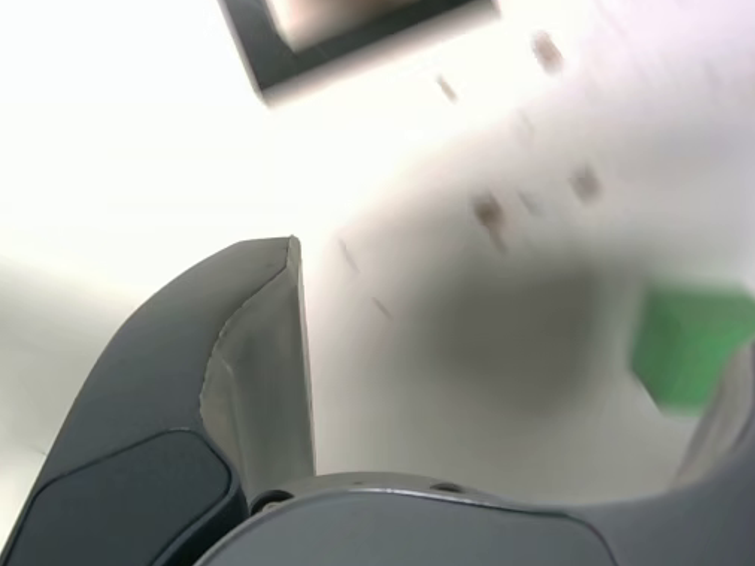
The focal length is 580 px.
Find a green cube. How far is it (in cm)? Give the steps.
Location: (702, 318)
Opposite edges: (646, 388), (724, 288)
Apparent span = √((724 − 646)² + (388 − 288)²) = 127 px
Physical span ≈ 5.6 cm
Depth = focal length × physical span ÷ apparent span = 580 × 5.6 ÷ 127 = 25.6 cm
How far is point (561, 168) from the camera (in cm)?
23.8
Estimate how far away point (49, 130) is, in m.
0.27
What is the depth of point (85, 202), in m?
0.28
